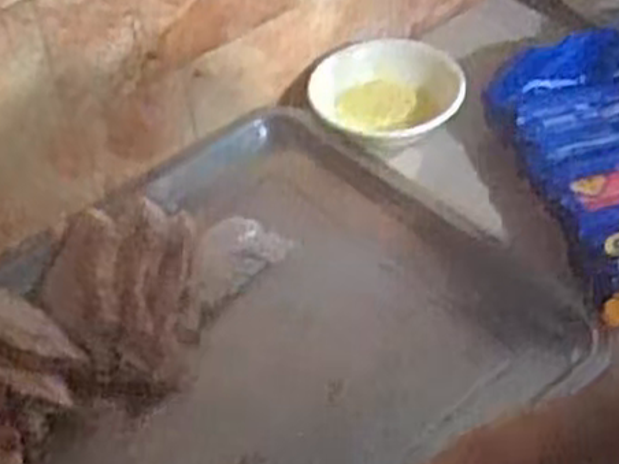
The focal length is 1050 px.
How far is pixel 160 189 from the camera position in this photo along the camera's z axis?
0.738 meters

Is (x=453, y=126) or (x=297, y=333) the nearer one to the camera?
(x=297, y=333)

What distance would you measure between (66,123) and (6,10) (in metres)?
0.103

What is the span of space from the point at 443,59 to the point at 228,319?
0.945 ft

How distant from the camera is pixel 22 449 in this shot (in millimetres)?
622

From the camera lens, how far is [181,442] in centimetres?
62.7

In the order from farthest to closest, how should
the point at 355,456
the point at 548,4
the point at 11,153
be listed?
the point at 548,4
the point at 11,153
the point at 355,456

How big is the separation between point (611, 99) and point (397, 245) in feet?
0.680

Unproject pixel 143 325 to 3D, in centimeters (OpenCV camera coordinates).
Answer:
(-10.4, 5.8, 66.6)

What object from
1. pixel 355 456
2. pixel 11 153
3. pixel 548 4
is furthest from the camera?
pixel 548 4

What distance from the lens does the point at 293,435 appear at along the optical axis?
632 mm

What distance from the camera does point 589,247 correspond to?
2.180 feet

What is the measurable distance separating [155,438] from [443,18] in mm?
472

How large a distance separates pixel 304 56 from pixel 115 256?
237 mm

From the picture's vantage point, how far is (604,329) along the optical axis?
647 millimetres

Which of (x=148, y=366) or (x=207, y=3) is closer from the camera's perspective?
(x=148, y=366)

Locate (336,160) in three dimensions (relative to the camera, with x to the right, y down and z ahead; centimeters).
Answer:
(2.0, -5.2, 77.5)

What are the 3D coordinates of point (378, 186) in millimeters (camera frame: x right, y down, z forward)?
(50, -33, 767)

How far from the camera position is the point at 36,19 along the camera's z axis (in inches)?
25.63

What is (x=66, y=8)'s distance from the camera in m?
0.659

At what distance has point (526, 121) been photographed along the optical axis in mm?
758

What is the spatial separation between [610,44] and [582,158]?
14.1 cm

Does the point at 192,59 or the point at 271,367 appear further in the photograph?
the point at 192,59
